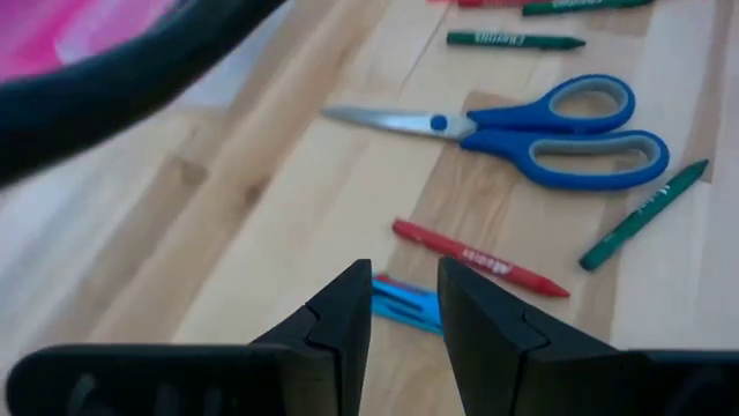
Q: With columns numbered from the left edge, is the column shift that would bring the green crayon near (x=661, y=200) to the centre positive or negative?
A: negative
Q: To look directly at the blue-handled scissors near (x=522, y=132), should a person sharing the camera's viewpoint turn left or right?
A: right
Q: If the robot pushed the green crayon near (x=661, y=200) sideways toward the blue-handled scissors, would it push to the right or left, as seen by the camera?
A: left
